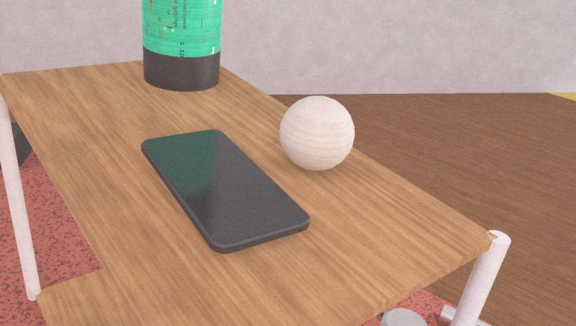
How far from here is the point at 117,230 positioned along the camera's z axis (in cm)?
31.6

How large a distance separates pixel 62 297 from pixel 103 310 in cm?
6.4

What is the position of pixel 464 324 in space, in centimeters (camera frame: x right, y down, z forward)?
(14.5, 13.2, 39.4)

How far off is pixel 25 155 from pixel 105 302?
1.522 ft

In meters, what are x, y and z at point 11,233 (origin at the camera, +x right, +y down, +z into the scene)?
(-0.449, 0.115, 0.780)

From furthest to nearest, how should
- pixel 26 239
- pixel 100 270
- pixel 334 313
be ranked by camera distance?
pixel 100 270 > pixel 26 239 > pixel 334 313

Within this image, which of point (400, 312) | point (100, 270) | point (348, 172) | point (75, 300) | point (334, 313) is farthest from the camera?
point (100, 270)

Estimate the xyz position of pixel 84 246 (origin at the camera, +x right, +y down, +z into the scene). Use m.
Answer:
(-0.329, 0.134, 0.775)

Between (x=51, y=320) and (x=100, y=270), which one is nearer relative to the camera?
(x=51, y=320)

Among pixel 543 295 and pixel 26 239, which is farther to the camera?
pixel 543 295

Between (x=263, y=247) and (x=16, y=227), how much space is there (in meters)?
0.434

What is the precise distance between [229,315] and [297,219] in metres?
0.093

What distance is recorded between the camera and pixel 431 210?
0.382m

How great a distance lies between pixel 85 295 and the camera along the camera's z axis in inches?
26.58

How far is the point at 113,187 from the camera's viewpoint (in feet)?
1.174

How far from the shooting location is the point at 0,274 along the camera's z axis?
2.305 feet

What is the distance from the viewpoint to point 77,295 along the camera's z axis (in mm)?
673

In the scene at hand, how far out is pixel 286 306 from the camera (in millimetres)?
275

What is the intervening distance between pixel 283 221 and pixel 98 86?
304 mm

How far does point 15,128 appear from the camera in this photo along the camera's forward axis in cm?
95.1

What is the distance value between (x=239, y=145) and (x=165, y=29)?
0.162 meters

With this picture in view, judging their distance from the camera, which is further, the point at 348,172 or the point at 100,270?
the point at 100,270

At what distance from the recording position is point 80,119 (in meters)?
0.449
